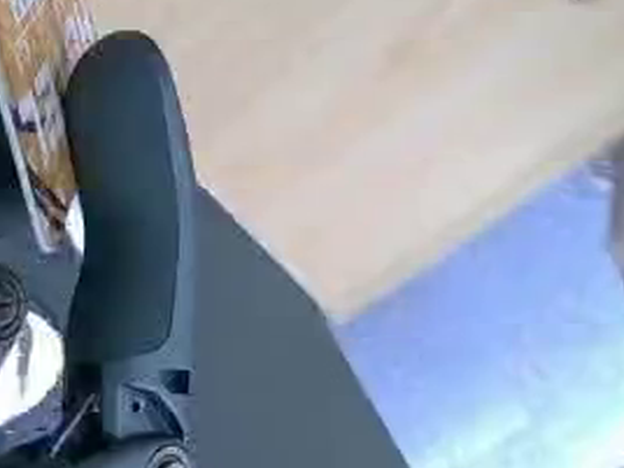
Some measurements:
Give the depth of the spot at <476, 303> relative to the camera.
2.13 m

Determine the distance from the spot at <476, 303> to the spot at <534, 434>.
0.64 m

What is the depth value of the spot at <534, 434>?
2.62 m

Relative to the spot at <215, 52>, how far back does the spot at <599, 103> sit?
0.13 m

Now find how far the spot at <215, 52> is from the spot at <599, 103>.
0.21 m

